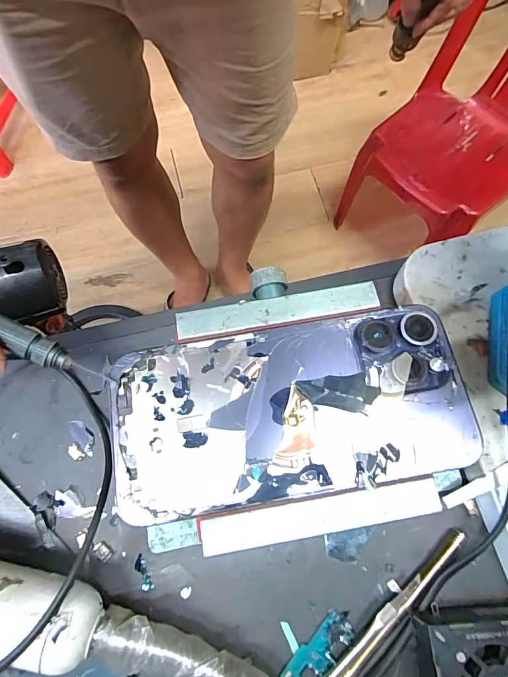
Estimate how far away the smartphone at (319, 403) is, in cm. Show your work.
Edge pixels: (114, 445), (463, 383)
True size across the line of sight ≈ 16.0 cm
Size in pixels = √((463 − 114)² + (445 − 383)²) = 354 px
Focal length ≈ 410 px
Distance from the camera = focal length × true size / size in pixels = 410 × 16.0 / 354 = 18.5 cm
